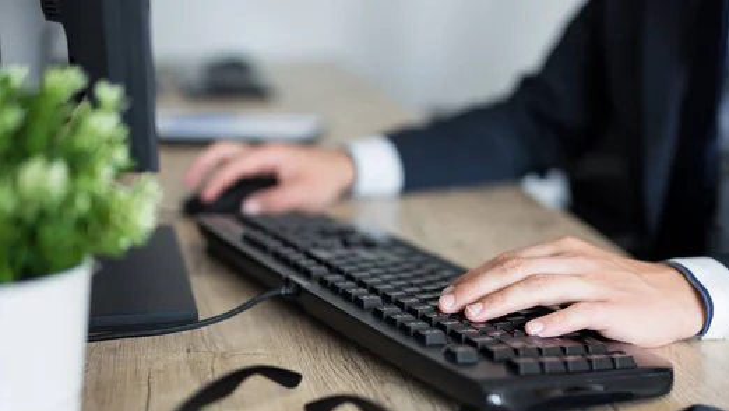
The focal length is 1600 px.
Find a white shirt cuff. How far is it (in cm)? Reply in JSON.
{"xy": [725, 301], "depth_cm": 121.2}
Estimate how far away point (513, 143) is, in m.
1.81
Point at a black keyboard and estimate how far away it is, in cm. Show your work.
Position in the image: (416, 327)
Endpoints: (199, 222), (659, 394)
Size in pixels = sqrt((659 - 199)**2 + (394 - 222)**2) = 491 px
True size ~ 34.6 cm
Depth = focal length * true size / size in pixels = 1600 * 34.6 / 491 = 112.7 cm
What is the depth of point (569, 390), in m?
1.06
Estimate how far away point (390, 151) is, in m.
1.70
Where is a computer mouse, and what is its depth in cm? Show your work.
Position in the image: (228, 197)
Endpoints: (183, 213), (275, 179)
Size in pixels = sqrt((275 - 183)**2 + (213 - 179)**2) = 98 px
True size ~ 9.4 cm
Depth = focal length * true size / size in pixels = 1600 * 9.4 / 98 = 153.5 cm
